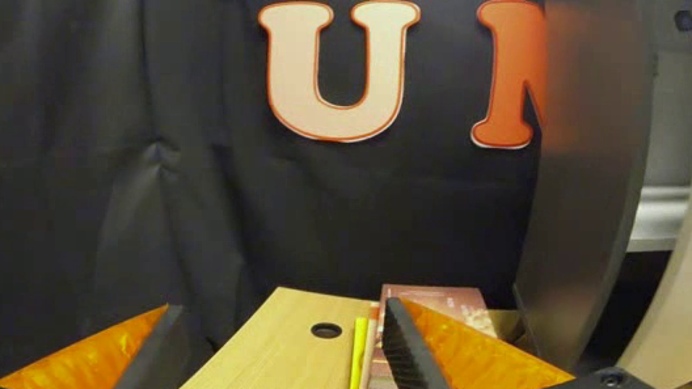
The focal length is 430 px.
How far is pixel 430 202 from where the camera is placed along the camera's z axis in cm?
83.9

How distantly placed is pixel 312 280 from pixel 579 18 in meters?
0.79

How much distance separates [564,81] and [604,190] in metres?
0.23

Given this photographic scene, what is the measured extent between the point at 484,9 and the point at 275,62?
443mm

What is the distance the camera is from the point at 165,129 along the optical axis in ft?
2.83

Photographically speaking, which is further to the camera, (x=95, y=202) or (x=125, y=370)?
(x=95, y=202)

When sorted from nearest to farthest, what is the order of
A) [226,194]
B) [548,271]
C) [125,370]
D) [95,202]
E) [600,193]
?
1. [125,370]
2. [600,193]
3. [548,271]
4. [95,202]
5. [226,194]

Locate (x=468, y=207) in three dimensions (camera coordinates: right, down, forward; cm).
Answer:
(24.9, 3.7, 82.9)

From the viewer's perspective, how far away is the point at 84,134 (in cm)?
67.1

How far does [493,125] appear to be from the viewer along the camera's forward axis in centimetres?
76.0

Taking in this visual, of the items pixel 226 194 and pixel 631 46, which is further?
pixel 226 194

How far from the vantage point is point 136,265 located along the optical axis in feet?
2.71

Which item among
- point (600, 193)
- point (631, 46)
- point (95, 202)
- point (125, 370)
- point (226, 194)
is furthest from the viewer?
point (226, 194)

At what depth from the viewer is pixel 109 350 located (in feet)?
0.35

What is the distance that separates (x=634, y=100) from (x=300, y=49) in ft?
2.16

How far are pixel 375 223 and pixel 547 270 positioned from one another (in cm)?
39.7

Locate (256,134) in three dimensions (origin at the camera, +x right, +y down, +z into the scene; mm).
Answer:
(-196, -148, 893)

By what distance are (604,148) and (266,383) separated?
1.858ft

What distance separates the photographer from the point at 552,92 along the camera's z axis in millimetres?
587

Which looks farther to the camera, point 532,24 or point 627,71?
point 532,24

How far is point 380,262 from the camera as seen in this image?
2.962 ft

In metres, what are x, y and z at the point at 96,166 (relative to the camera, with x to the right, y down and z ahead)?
(-0.481, -0.043, 0.708)

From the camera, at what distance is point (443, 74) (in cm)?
76.1
